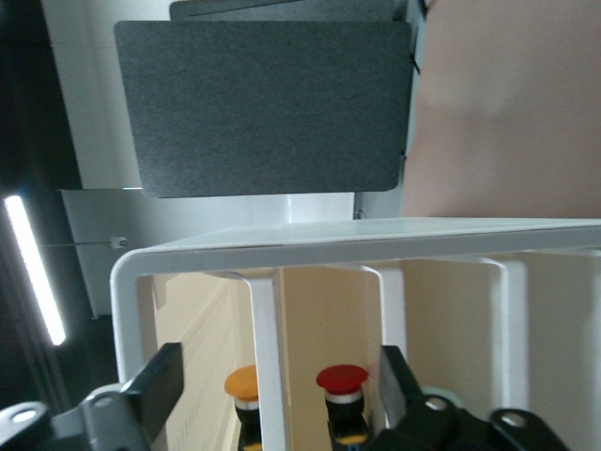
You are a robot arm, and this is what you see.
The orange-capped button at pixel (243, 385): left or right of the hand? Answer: left
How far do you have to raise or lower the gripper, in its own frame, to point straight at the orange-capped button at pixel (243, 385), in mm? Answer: down: 52 millimetres
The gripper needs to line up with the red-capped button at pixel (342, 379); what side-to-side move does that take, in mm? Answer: right: 39 millimetres
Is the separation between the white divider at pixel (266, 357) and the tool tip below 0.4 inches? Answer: no
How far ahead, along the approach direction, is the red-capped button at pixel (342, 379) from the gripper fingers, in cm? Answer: approximately 9.9 centimetres
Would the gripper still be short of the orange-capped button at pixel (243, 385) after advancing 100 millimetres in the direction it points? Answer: no
